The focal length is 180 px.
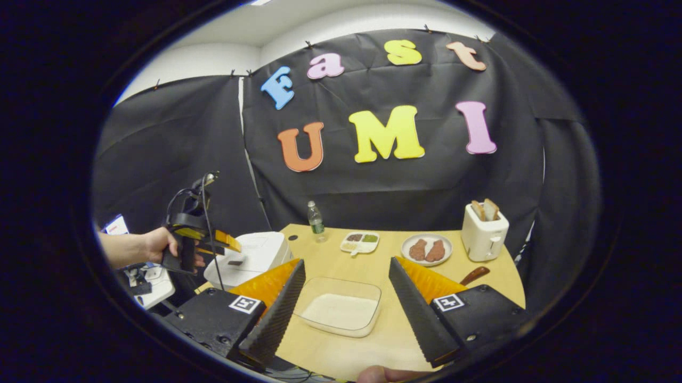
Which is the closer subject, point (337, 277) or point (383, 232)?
point (337, 277)

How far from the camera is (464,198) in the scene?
69.5 centimetres

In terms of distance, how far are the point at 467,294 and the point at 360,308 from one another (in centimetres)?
41.6

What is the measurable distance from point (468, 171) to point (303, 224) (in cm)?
101.0

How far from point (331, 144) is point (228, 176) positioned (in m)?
0.710

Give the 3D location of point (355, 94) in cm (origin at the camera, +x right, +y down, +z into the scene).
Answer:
(6.1, -61.4, 76.5)

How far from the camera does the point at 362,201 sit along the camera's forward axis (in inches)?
35.63

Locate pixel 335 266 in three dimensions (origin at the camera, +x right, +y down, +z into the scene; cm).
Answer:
(-3.1, 30.2, 59.1)

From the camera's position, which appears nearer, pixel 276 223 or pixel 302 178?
pixel 302 178

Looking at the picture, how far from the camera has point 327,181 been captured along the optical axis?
95.1 centimetres

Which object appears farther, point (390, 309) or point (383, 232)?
point (383, 232)

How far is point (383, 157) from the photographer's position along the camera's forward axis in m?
0.818

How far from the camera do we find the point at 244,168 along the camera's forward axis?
93.9 centimetres

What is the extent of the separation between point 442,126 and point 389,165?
1.171ft

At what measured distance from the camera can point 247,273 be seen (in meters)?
0.341

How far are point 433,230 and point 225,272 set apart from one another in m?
0.927

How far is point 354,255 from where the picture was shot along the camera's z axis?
0.636 m

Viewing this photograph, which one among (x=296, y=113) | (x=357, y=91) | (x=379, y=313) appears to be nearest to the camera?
(x=379, y=313)

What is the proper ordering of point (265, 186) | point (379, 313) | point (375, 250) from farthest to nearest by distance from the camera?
1. point (265, 186)
2. point (375, 250)
3. point (379, 313)

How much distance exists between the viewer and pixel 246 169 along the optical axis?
3.115ft

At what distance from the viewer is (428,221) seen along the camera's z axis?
2.621 ft

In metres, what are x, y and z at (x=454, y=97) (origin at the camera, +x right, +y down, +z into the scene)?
(0.553, -0.557, 0.576)

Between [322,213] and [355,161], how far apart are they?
39.9cm
